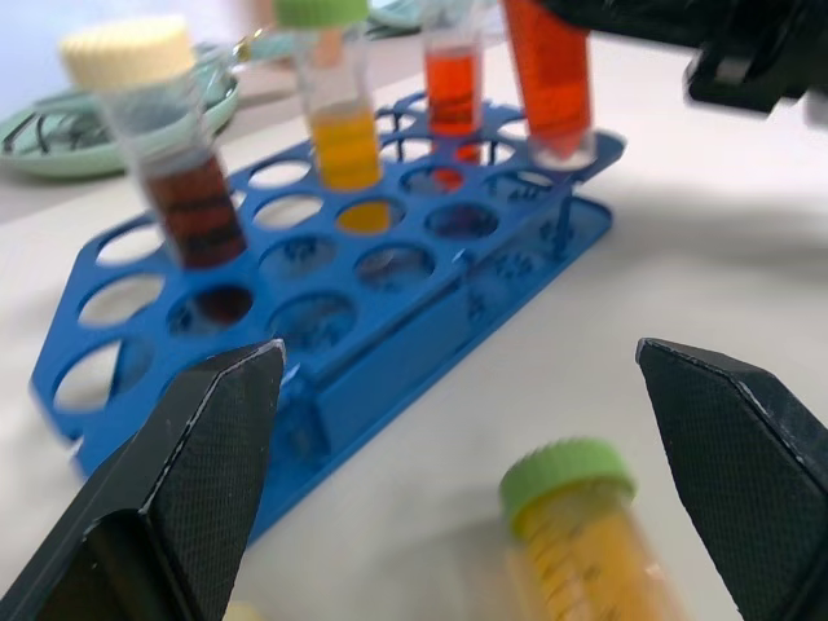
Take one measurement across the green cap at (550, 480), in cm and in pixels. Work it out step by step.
Real span ~ 3.2 cm
Edges: (499, 494), (623, 462)
Span in pixels = sqrt((623 - 499)**2 + (494 - 462)**2) = 128 px
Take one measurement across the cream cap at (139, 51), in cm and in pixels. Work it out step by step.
Real span ~ 3.3 cm
Edges: (65, 65), (190, 42)
Span in pixels = sqrt((190 - 65)**2 + (65 - 42)**2) = 127 px
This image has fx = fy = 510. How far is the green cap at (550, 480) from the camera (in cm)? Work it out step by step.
Depth = focal length * real span / span in pixels = 510 * 3.2 / 128 = 12.8 cm
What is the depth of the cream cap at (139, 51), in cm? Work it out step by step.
Depth = focal length * real span / span in pixels = 510 * 3.3 / 127 = 13.3 cm
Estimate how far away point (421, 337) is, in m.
0.172
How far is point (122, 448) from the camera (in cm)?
6.4
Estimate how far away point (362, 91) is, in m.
0.197
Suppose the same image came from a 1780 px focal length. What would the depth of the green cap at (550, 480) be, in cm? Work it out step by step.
Depth = focal length * real span / span in pixels = 1780 * 3.2 / 128 = 44.5 cm
